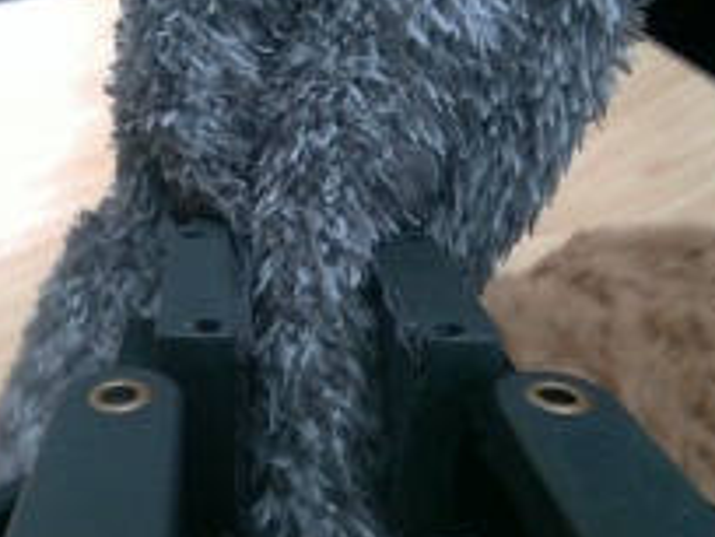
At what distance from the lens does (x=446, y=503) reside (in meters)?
0.09

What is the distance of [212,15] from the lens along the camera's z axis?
112 millimetres

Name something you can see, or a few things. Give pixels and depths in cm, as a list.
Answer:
- grey fuzzy cloth (348, 138): 10.3 cm

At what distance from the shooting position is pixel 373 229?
0.10 metres

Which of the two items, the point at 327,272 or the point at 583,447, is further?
the point at 327,272

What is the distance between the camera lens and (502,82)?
11.0 centimetres

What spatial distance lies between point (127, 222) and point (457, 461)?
2.45 inches

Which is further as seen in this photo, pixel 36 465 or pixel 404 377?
pixel 404 377

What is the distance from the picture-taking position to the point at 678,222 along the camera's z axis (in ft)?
1.30

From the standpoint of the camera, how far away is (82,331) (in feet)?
0.35

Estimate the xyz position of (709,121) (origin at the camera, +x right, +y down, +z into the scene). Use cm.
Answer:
(19.7, -8.3, 46.7)

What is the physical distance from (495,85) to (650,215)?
31.1 cm

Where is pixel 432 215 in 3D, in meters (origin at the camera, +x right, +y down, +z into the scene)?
(0.010, -0.007, 0.112)

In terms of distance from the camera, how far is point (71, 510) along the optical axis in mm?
57

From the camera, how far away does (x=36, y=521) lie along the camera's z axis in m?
0.06

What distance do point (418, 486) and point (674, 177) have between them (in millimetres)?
378

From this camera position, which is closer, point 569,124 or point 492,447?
point 492,447

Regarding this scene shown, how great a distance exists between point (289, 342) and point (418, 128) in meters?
0.04
